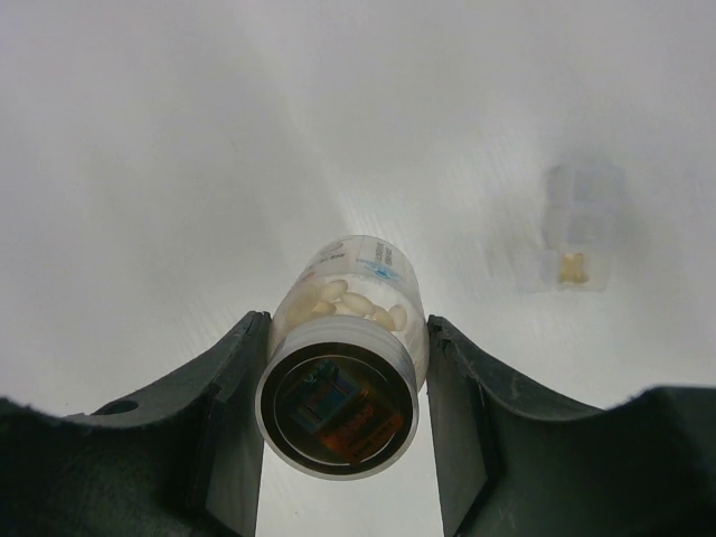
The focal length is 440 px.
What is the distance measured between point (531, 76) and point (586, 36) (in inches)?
1.85

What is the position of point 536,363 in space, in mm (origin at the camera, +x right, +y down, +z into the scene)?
(133, 69, 328)

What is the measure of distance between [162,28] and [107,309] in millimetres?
182

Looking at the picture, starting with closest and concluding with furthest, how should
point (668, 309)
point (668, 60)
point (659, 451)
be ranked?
point (659, 451), point (668, 60), point (668, 309)

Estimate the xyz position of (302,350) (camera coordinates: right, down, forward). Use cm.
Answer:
(-1.3, 1.9, 10.3)

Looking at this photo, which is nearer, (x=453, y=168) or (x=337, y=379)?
(x=337, y=379)

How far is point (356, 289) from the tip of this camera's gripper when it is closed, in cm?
2.6

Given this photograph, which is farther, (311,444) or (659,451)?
(311,444)

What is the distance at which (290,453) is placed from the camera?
0.11m

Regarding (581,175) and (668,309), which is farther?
(668,309)

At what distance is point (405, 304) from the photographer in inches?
5.18

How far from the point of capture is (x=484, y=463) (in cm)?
8.0

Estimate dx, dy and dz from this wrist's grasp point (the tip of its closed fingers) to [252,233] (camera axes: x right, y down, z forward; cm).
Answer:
(-6.8, -4.3, 14.3)

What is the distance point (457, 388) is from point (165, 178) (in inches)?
9.79

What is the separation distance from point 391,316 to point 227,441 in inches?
2.15

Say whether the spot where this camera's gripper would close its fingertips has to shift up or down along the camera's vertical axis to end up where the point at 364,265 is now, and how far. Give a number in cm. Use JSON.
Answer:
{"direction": "up", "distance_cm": 2.0}

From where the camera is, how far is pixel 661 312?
33.4 cm

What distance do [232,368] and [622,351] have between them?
1.099 ft

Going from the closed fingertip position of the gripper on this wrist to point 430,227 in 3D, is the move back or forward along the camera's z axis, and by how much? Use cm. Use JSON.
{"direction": "forward", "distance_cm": 15.5}

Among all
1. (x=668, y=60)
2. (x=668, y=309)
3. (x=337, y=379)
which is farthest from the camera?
(x=668, y=309)

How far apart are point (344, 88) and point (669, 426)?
0.28 metres

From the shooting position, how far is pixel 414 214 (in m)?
0.30

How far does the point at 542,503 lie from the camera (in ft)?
0.20

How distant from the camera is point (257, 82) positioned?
0.915 feet

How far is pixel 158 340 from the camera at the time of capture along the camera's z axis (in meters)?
0.30

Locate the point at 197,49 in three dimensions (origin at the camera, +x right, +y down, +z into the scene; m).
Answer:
(-0.101, -0.138, 0.272)

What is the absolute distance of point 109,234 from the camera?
28.3 centimetres
